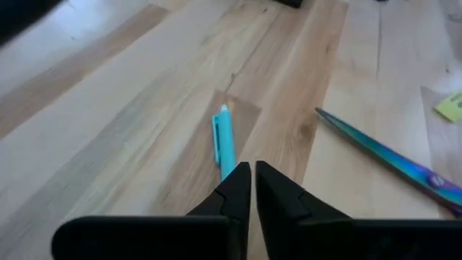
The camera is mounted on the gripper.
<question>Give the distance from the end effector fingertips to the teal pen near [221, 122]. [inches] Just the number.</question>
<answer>2.5</answer>
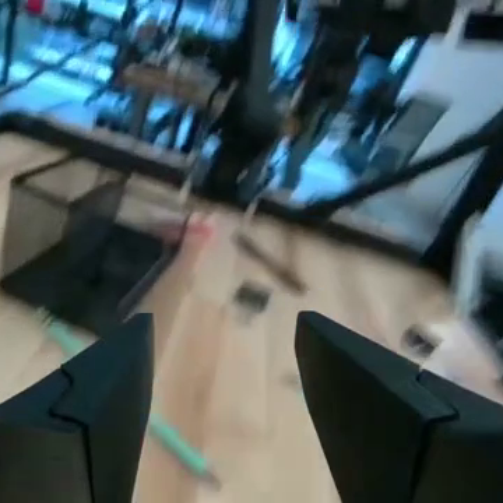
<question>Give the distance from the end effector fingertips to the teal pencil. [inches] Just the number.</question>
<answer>8.2</answer>
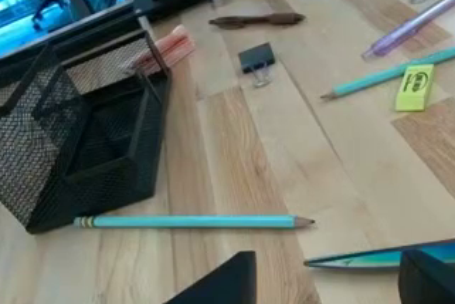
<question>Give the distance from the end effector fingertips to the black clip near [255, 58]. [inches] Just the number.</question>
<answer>14.4</answer>
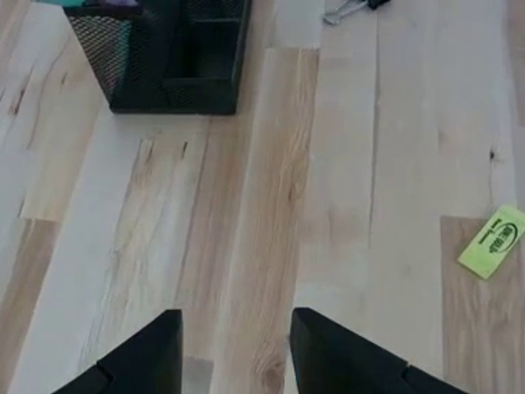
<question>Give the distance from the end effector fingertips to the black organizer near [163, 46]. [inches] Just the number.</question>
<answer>10.8</answer>
